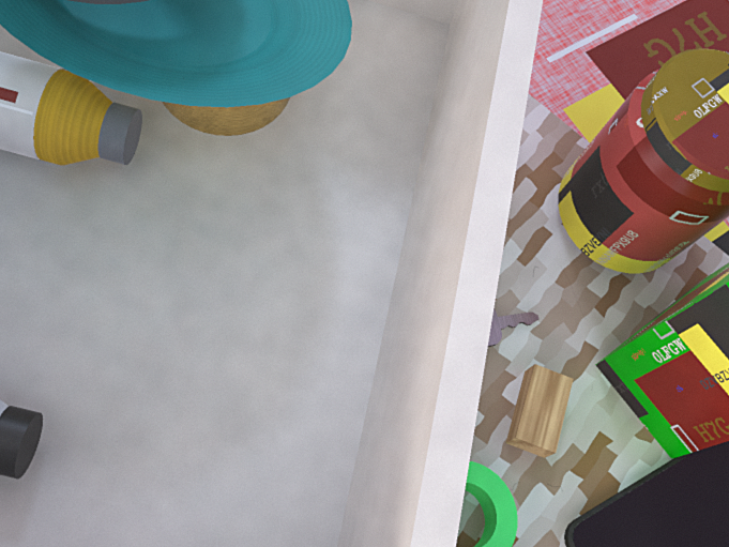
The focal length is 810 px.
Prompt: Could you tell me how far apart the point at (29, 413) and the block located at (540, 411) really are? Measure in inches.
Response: 9.7

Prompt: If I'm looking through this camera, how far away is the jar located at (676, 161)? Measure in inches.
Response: 15.0

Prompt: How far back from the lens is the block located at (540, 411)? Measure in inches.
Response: 16.6

